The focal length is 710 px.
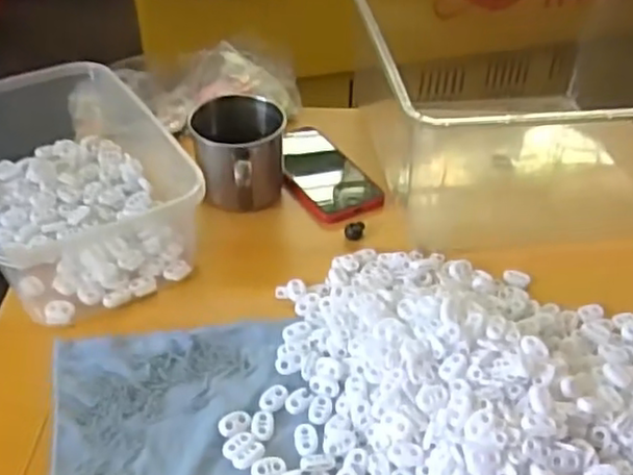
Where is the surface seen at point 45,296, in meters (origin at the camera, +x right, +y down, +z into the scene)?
(-0.209, 0.046, 0.545)

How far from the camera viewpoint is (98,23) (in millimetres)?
2506

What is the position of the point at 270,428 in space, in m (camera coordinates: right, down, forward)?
(-0.031, 0.127, 0.464)

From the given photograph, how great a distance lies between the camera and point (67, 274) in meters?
0.559

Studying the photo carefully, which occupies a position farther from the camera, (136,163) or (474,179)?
(474,179)

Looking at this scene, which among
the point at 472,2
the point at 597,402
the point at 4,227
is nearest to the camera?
the point at 597,402

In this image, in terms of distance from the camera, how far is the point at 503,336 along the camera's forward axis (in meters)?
0.492

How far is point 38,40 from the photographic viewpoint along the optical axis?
2380 mm

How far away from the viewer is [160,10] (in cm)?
112.6

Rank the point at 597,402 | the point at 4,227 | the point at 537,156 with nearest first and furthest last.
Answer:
the point at 597,402
the point at 4,227
the point at 537,156

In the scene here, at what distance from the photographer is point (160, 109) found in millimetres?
739

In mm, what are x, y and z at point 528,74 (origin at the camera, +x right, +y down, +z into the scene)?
(470, -360, 1580)

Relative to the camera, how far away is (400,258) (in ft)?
1.927

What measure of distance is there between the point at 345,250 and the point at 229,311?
124mm

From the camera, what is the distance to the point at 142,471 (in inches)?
17.40

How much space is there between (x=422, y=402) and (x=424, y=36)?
100.0 centimetres

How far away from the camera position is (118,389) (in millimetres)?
488

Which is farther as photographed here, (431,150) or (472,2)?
(472,2)

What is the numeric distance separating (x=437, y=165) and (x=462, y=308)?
264 mm

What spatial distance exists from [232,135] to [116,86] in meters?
0.115

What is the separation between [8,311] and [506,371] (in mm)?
368

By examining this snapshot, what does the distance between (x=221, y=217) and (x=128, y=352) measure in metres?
0.176

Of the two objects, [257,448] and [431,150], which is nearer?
[257,448]
